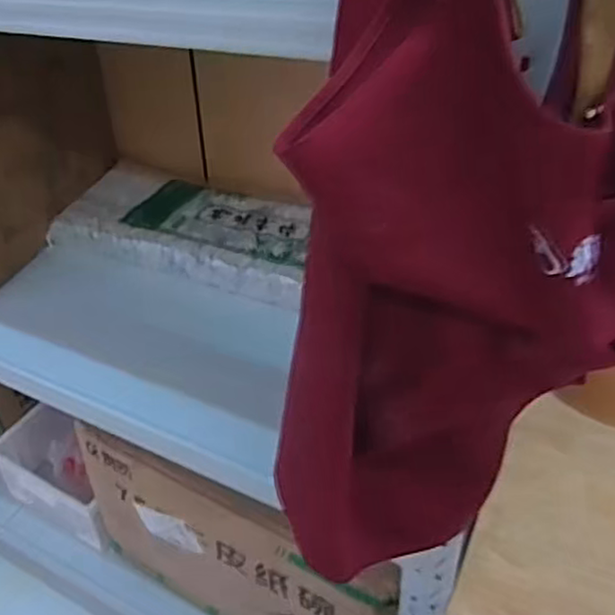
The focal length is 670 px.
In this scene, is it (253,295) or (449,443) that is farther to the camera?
(253,295)

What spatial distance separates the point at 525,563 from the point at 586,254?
0.506 m

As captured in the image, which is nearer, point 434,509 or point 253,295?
point 434,509

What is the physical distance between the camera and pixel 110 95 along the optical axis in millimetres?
1211

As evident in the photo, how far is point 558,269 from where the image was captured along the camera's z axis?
35.8 centimetres

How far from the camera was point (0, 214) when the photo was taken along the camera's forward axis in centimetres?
100.9

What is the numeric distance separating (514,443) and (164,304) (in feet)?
1.735

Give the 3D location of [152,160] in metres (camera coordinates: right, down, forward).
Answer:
(-0.305, -0.287, 1.259)

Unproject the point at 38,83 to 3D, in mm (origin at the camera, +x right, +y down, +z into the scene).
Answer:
(-458, -382, 1060)

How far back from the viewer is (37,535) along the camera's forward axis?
55.99 inches

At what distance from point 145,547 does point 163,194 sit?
0.646m

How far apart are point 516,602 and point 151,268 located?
2.172ft

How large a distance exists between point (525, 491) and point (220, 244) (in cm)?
54.0

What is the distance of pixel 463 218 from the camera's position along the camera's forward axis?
38.2 centimetres

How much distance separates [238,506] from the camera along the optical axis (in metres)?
0.987

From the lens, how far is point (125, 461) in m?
1.048

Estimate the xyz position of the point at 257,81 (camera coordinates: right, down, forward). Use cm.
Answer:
(-8.7, -37.5, 108.5)

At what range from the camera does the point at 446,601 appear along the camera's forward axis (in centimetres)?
75.9

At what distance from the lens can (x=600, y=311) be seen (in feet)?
1.332

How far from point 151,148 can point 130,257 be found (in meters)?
0.284
